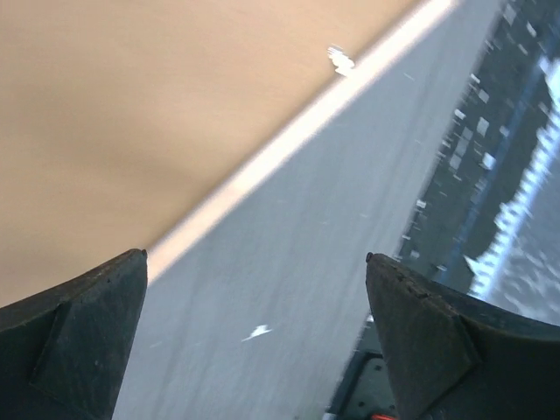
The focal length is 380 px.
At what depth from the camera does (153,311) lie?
0.275 meters

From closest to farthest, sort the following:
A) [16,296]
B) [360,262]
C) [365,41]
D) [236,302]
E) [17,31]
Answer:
[17,31], [16,296], [365,41], [236,302], [360,262]

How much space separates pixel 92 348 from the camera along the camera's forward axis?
0.323ft

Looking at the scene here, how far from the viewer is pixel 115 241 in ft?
0.829

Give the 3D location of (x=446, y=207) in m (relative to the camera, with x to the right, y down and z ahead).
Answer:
(0.150, -0.002, 0.349)

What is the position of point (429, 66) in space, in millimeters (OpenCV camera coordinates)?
(118, -114, 306)

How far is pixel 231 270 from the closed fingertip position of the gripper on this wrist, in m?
0.146

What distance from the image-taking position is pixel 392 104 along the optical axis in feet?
0.994

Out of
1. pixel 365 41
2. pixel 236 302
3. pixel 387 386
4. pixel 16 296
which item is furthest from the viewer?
pixel 387 386

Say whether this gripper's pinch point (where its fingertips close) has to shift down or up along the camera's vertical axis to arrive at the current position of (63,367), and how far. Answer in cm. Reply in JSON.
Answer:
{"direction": "down", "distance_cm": 1.7}

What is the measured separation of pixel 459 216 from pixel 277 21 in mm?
237

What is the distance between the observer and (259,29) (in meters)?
0.248

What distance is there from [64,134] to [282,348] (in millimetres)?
236

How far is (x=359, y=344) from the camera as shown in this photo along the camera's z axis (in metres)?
0.356

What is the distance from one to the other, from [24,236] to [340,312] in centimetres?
25.3

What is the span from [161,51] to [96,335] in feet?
0.619

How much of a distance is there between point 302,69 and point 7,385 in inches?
9.71

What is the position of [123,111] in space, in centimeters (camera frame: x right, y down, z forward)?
(-9.9, -6.2, 23.4)

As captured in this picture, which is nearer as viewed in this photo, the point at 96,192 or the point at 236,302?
the point at 96,192

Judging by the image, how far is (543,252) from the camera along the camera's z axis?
1.338 feet

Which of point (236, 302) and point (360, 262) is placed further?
point (360, 262)

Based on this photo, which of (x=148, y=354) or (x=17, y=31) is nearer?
(x=17, y=31)

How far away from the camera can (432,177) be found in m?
0.335

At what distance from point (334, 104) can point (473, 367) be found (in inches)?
9.03

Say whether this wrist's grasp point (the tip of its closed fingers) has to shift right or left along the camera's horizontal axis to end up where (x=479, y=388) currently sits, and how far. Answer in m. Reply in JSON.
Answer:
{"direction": "right", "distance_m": 0.048}

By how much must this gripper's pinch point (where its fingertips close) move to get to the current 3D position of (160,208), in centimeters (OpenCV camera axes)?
(-7.3, -2.0, 10.9)

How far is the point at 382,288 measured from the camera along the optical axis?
128 millimetres
